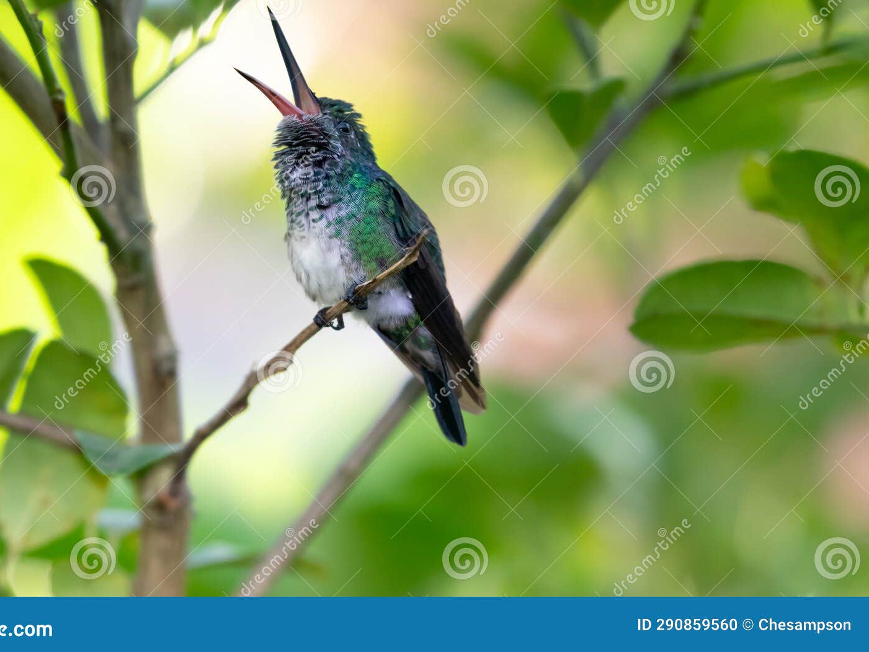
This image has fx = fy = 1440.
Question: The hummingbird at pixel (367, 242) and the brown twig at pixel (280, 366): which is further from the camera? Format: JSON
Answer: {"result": "hummingbird"}

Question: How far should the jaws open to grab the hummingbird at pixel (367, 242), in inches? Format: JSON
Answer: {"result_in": 1.3}

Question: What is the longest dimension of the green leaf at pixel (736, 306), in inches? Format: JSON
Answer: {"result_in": 1.5}

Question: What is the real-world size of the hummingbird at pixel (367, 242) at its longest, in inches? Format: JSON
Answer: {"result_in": 4.3}

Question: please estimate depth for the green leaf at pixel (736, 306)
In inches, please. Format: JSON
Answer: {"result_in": 10.3}

